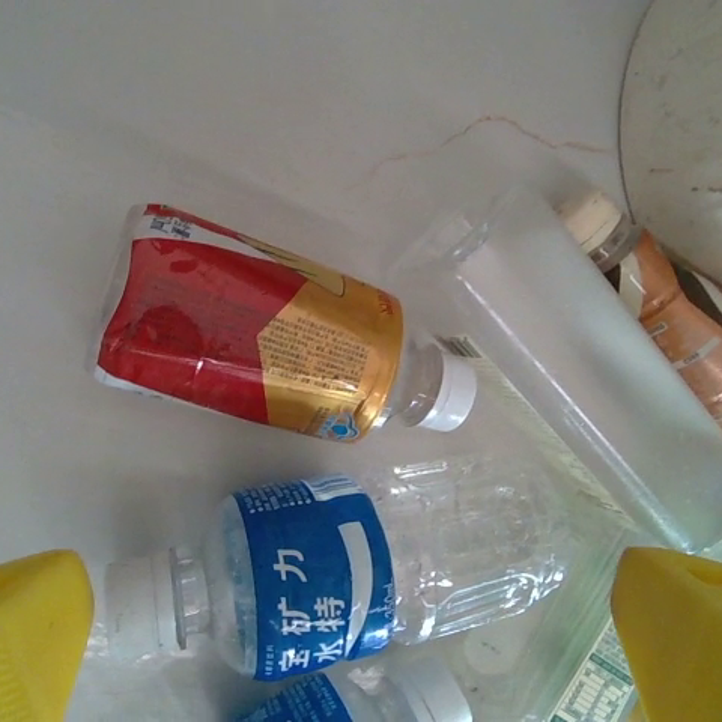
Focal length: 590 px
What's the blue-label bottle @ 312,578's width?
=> 2.4in
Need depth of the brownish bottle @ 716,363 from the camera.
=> 9.8in
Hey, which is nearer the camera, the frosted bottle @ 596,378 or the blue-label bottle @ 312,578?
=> the blue-label bottle
